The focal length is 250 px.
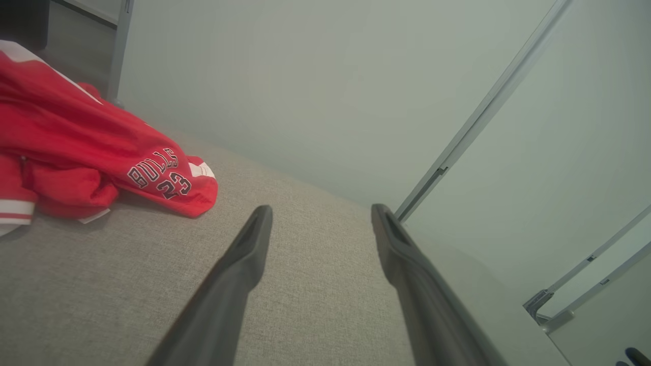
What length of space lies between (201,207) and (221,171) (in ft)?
0.371

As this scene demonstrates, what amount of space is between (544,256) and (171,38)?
1.618 metres

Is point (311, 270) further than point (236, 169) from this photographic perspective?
No

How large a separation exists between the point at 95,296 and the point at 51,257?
4.8 cm

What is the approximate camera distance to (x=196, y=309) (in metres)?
0.061

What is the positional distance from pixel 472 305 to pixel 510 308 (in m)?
0.165

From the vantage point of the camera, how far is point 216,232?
0.913 ft

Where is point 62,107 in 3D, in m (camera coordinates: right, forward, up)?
(-0.217, 0.196, 0.072)

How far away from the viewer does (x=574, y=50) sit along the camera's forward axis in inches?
26.54

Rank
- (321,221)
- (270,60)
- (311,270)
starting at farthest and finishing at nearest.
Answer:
(270,60) > (321,221) > (311,270)

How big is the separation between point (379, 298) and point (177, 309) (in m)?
0.228

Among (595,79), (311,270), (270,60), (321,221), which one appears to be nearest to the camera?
(311,270)

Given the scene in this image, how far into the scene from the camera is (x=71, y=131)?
7.97 inches

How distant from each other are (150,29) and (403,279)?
0.810 m

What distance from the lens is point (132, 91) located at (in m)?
0.660

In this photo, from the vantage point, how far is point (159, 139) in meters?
0.255

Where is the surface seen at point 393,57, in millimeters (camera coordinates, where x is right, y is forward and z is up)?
(185, 670, 368)

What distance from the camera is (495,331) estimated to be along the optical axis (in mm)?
393

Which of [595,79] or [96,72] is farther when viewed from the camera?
[96,72]

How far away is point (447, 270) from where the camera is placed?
486mm

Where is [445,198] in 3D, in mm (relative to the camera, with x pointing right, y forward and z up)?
(442, 918, -15)

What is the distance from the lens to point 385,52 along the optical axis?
26.05 inches

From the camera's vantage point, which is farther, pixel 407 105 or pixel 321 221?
pixel 407 105
